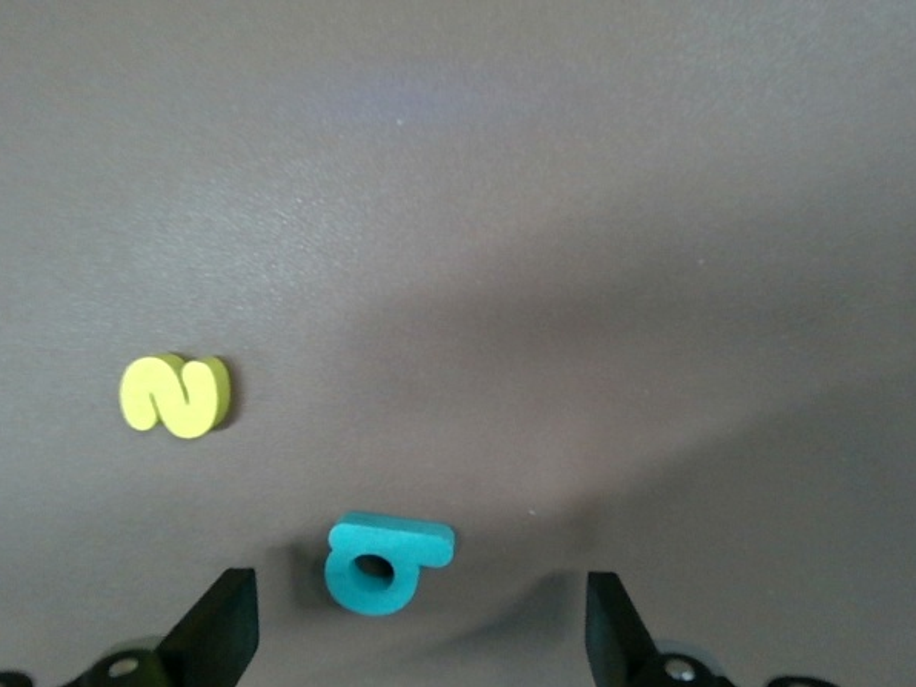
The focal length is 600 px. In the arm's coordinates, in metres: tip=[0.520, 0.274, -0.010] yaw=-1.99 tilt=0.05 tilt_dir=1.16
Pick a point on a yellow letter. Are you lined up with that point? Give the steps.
Yellow letter: at (171, 391)
Spot straight below the gripper: (427, 587)
Gap right in the picture ≈ -0.061 m
Gap up in the picture ≈ 0.057 m
Picture right, in the arm's axes = (cos(yaw), sin(yaw)) = (cos(-1.99), sin(-1.99)) = (-0.407, -0.913)
Picture up, in the arm's axes = (-sin(yaw), cos(yaw)) = (0.913, -0.407)
Move = gap right × picture right + gap up × picture up = -0.061 × (-0.407, -0.913) + 0.057 × (0.913, -0.407) = (0.077, 0.032) m
Goal = tip + move = (0.520, 0.274) + (0.077, 0.032) = (0.597, 0.306) m
Length of the move = √(0.077² + 0.032²) = 0.083 m
Lined up (within 0.02 m)? 0.083 ≥ 0.02, so no
